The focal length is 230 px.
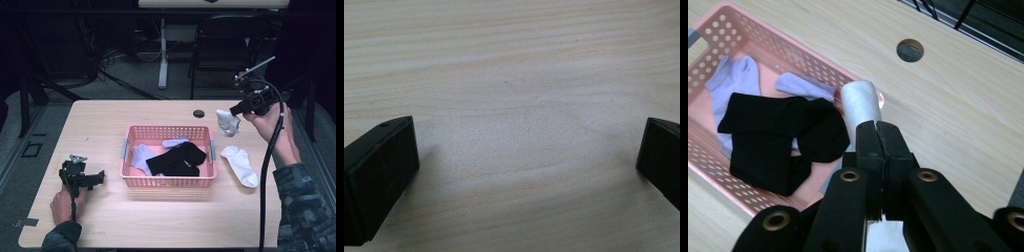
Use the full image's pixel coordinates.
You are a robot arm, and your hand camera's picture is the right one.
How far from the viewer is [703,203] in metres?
0.337

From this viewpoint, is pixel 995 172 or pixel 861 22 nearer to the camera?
pixel 995 172

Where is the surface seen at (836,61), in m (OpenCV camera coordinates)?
(-0.034, -0.114, 0.402)

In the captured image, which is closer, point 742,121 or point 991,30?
point 742,121

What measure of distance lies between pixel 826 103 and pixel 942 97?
0.639 feet

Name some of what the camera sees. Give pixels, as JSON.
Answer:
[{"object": "white sock", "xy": [860, 102]}]

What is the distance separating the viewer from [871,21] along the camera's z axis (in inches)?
16.70

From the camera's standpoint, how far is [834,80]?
1.108 ft

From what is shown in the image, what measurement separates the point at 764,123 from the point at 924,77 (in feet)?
0.895

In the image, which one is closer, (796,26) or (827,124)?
(827,124)

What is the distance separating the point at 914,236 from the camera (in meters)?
0.072

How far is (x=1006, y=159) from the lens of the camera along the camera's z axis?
354mm

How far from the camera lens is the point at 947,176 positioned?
34.7 centimetres

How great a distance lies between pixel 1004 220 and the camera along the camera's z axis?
0.186 ft

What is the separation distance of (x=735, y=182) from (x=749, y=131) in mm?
74

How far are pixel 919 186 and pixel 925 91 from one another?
344 millimetres

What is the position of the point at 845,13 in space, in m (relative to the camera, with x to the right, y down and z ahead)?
(-0.019, -0.211, 0.429)

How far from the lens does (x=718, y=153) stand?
0.353 m
